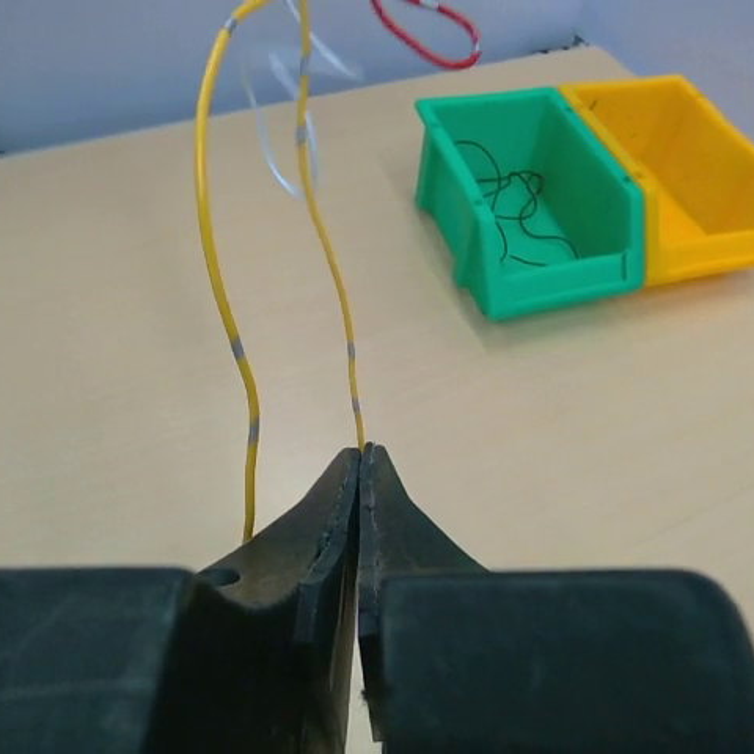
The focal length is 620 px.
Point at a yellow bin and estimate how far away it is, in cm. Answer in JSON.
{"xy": [712, 187], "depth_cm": 49.8}
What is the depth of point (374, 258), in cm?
48.0
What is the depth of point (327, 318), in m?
0.442
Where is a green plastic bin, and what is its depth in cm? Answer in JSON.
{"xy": [536, 211], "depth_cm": 51.5}
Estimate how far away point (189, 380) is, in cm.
40.5
